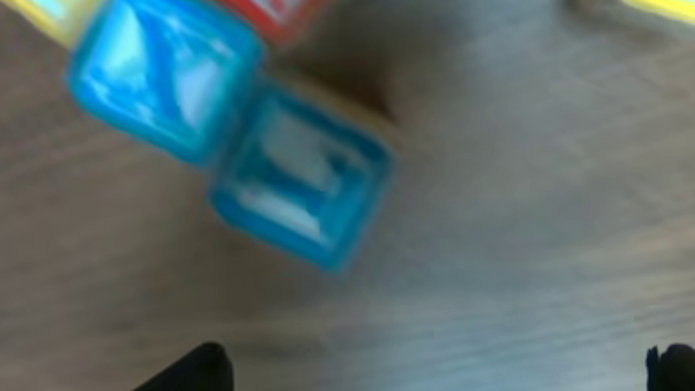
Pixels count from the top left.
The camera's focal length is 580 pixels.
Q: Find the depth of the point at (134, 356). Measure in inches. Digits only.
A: 6.9
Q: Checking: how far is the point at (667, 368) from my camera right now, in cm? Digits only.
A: 8.3
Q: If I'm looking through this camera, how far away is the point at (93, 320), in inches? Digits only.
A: 6.8
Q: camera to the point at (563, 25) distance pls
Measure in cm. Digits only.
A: 13.7
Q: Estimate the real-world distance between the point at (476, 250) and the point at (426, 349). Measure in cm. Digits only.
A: 3.2
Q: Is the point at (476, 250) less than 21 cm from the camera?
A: Yes
